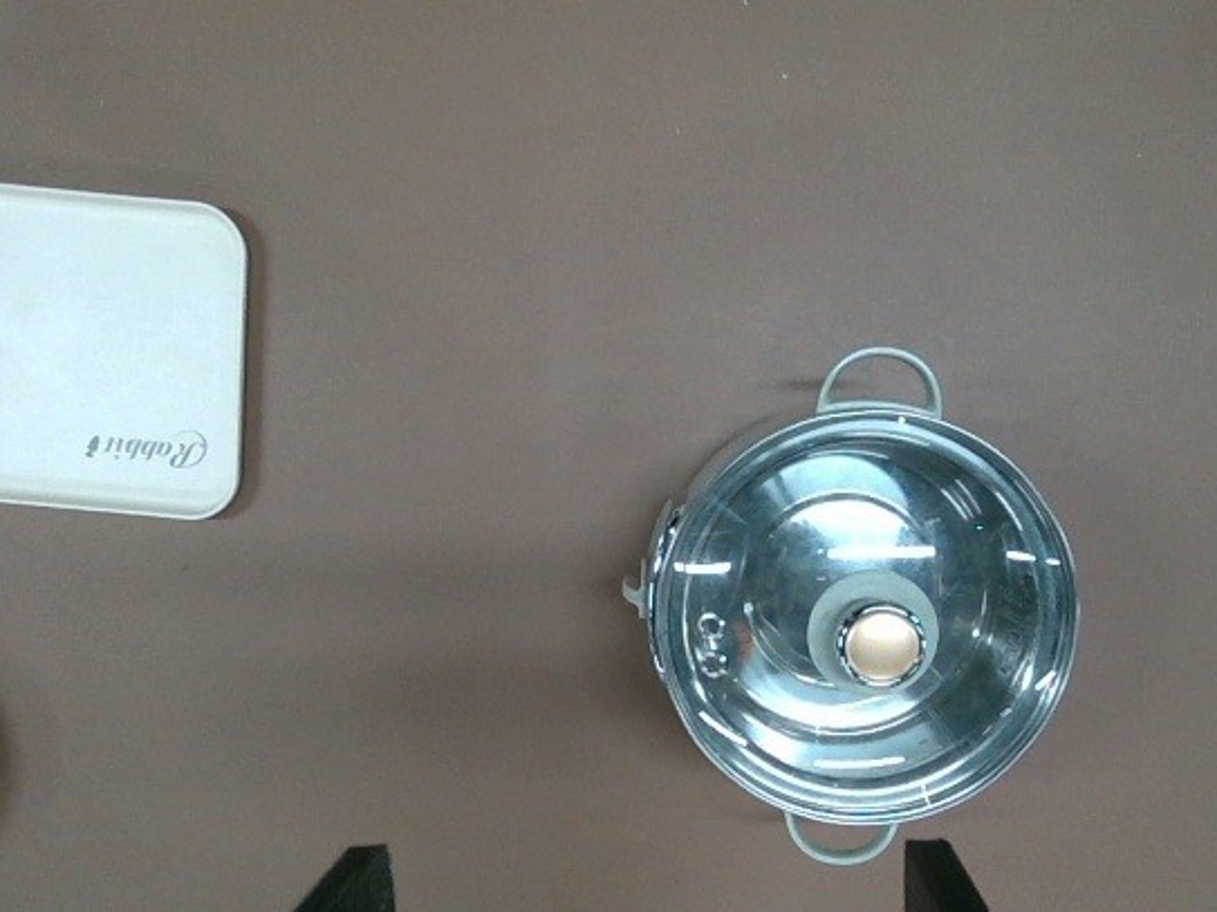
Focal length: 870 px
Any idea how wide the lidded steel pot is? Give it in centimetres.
I'd put it at 24.2 cm.
